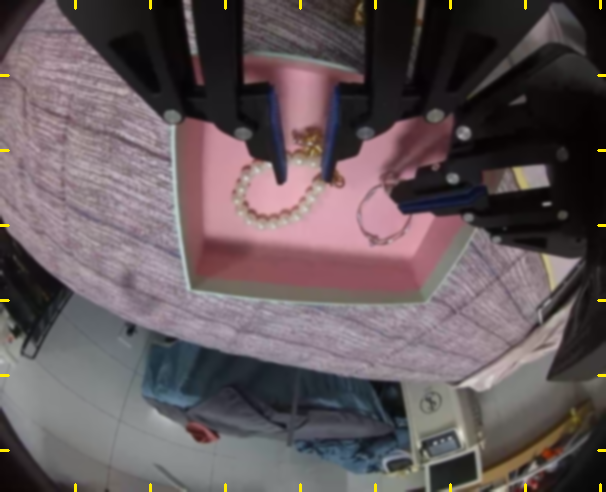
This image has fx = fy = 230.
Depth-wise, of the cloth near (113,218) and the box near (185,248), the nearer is the box.
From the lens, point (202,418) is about 50 cm away.
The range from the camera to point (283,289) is 17 cm.
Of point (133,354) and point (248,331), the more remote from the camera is point (133,354).
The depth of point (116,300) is 22 cm.
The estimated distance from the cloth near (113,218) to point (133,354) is 115 cm.
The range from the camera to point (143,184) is 15 cm.
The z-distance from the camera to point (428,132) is 14 cm.
